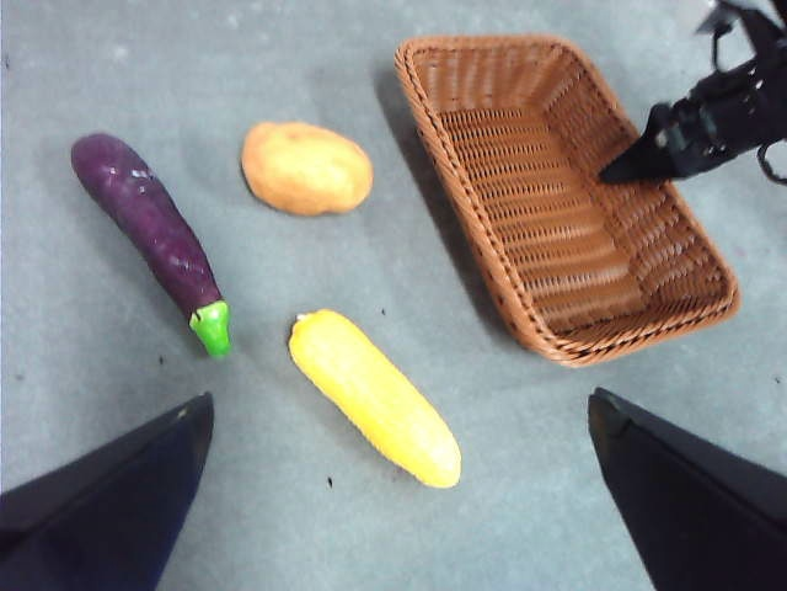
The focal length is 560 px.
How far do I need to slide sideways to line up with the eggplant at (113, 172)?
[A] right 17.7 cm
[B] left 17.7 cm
[B]
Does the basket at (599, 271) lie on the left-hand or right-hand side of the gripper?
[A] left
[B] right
[B]
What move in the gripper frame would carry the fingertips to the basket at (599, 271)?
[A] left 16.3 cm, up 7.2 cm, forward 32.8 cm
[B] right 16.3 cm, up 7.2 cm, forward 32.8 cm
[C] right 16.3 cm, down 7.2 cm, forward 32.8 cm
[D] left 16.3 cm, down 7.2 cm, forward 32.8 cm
[C]
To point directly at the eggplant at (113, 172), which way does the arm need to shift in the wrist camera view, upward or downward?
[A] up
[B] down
[A]
